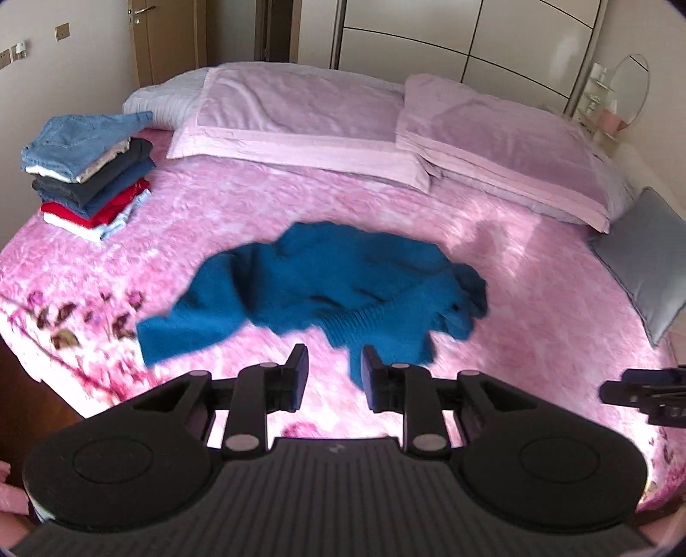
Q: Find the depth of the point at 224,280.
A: 482 mm
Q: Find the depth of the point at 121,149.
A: 572 mm
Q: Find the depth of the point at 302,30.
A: 1791 mm
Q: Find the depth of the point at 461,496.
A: 44 mm
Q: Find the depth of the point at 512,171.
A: 795 mm
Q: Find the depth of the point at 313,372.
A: 478 mm
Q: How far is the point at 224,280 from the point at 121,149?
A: 446 mm
